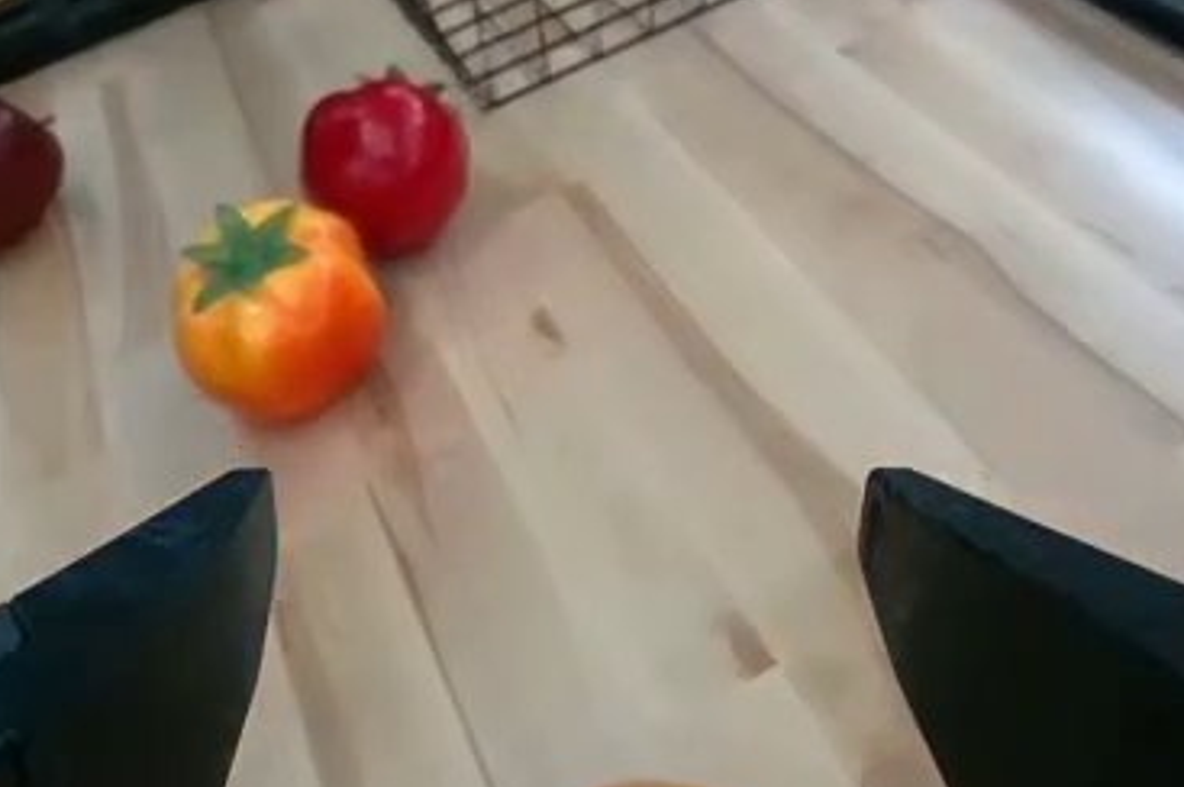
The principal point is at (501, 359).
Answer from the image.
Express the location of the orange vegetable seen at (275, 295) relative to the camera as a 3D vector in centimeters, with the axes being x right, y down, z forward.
(-7.4, -1.8, 35.3)
